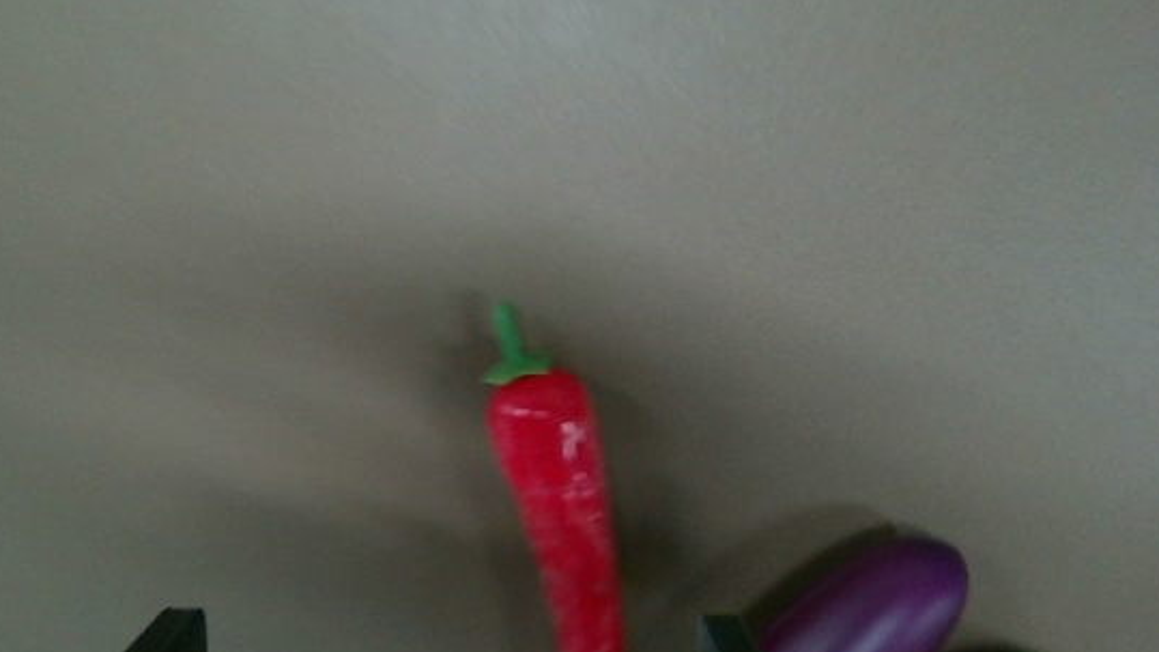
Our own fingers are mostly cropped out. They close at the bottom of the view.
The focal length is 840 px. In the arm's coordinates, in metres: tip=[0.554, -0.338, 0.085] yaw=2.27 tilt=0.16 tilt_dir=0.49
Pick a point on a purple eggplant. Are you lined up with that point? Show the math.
Purple eggplant: at (867, 629)
Going straight down, the gripper lands at: (484, 441)
Gap right in the picture ≈ 0.109 m
Gap up in the picture ≈ -0.043 m
Picture right, in the arm's axes = (cos(yaw), sin(yaw)) = (cos(2.27), sin(2.27)) = (-0.644, 0.765)
Picture up, in the arm's axes = (-sin(yaw), cos(yaw)) = (-0.765, -0.644)
Move = gap right × picture right + gap up × picture up = 0.109 × (-0.644, 0.765) + (-0.043) × (-0.765, -0.644) = (-0.037, 0.111) m
New position = tip + move = (0.554, -0.338) + (-0.037, 0.111) = (0.517, -0.227) m
Length of the move = √((-0.037)² + 0.111²) = 0.117 m
Lined up (within 0.02 m)? 0.117 ≥ 0.02, so no
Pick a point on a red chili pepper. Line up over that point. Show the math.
Red chili pepper: at (540, 418)
Going straight down, the gripper lands at: (484, 441)
Gap right in the picture ≈ 0.018 m
Gap up in the picture ≈ 0.015 m
Picture right, in the arm's axes = (cos(yaw), sin(yaw)) = (cos(2.27), sin(2.27)) = (-0.644, 0.765)
Picture up, in the arm's axes = (-sin(yaw), cos(yaw)) = (-0.765, -0.644)
Move = gap right × picture right + gap up × picture up = 0.018 × (-0.644, 0.765) + 0.015 × (-0.765, -0.644) = (-0.023, 0.004) m
New position = tip + move = (0.554, -0.338) + (-0.023, 0.004) = (0.531, -0.334) m
Length of the move = √((-0.023)² + 0.004²) = 0.023 m
Already lined up (within 0.02 m)? 0.023 ≥ 0.02, so no
